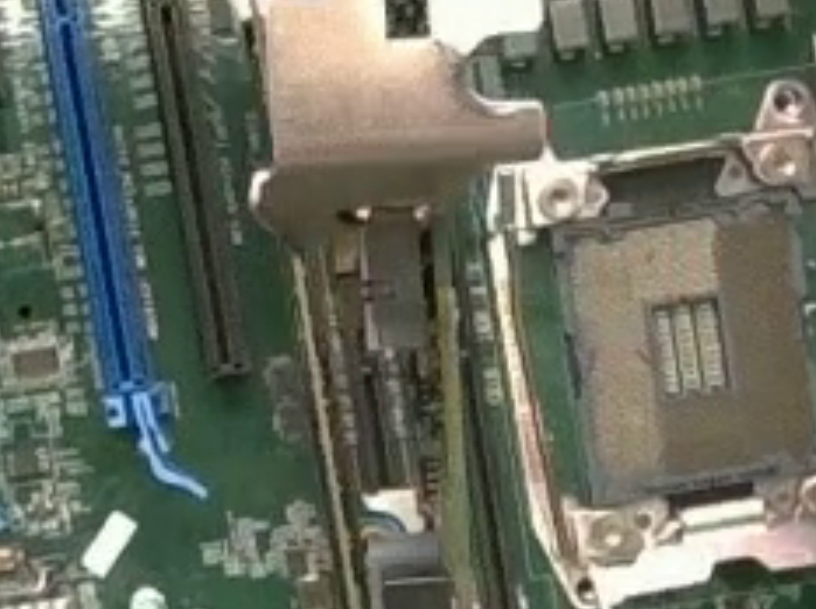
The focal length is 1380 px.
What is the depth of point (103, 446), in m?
0.289
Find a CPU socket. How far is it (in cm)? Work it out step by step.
Location: (681, 313)
Edges: (652, 152), (729, 557)
Span in the image = √((729 − 652)² + (557 − 152)²) = 412 px
True span ≈ 8.5 cm
Distance = focal length × true span / span in the image = 1380 × 8.5 / 412 = 28.5 cm
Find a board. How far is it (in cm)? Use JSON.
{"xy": [5, 313], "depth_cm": 28.6}
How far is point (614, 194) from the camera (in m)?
0.285
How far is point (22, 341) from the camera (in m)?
0.287
